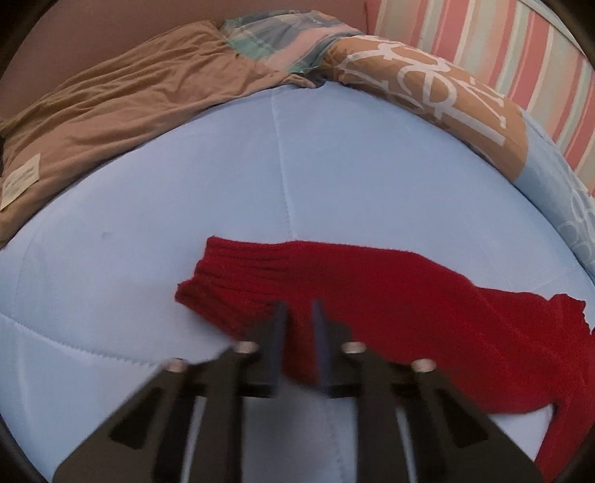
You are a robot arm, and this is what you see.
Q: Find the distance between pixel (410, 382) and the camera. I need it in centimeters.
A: Approximately 6.1 centimeters.
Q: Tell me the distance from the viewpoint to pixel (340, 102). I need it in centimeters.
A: Approximately 39.3 centimeters.
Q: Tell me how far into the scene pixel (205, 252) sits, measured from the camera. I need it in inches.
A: Approximately 5.7 inches.
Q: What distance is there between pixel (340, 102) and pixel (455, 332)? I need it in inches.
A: Approximately 17.3 inches.
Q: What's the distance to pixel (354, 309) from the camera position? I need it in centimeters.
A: Approximately 13.0 centimeters.
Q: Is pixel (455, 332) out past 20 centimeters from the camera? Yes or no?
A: No.
